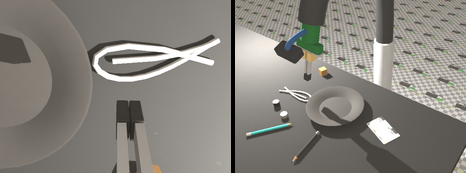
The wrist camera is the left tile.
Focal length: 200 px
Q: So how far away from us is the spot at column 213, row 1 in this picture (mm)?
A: About 187 mm.
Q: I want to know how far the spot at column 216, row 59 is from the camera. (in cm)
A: About 20.6 cm.
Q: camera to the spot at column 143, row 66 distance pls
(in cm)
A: About 19.9 cm.
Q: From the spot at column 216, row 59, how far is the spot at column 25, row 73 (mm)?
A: About 192 mm.
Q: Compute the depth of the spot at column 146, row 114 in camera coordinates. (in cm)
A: About 21.6 cm.
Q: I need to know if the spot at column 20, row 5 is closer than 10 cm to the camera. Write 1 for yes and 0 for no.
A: 0
